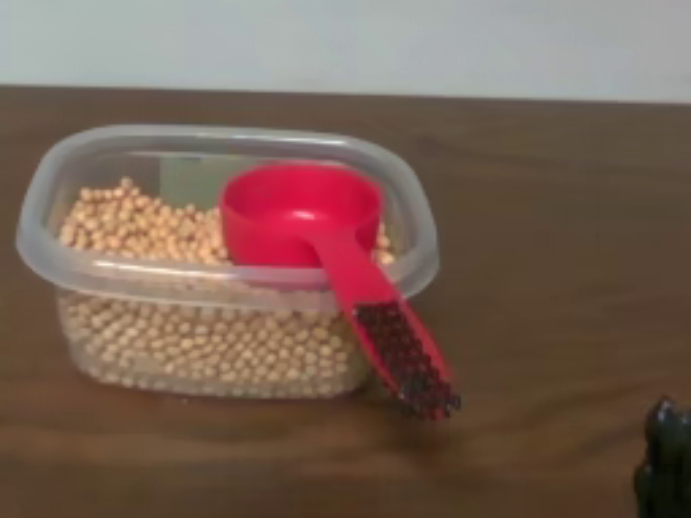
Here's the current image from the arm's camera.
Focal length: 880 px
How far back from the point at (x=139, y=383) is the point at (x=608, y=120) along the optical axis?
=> 29.3 centimeters
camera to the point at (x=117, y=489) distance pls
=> 31.0 centimeters
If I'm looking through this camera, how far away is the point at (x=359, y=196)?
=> 37.0 centimeters
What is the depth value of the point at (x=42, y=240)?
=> 30.6 centimeters
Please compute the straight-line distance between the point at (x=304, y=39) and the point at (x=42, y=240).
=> 33.7 centimeters
